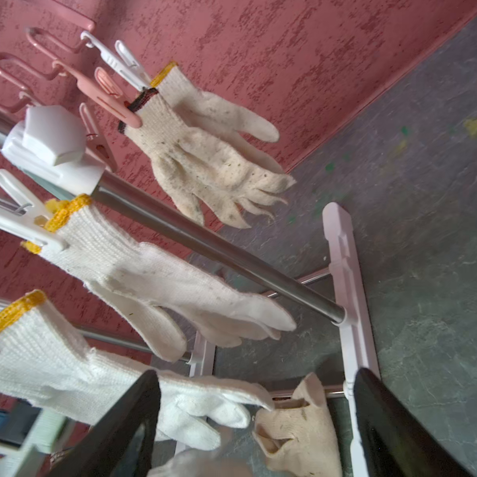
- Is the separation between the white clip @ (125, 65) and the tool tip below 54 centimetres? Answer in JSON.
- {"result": true}
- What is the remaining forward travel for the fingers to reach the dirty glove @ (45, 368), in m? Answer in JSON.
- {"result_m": 0.061}
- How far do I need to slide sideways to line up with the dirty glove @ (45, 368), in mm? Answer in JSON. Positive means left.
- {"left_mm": 144}
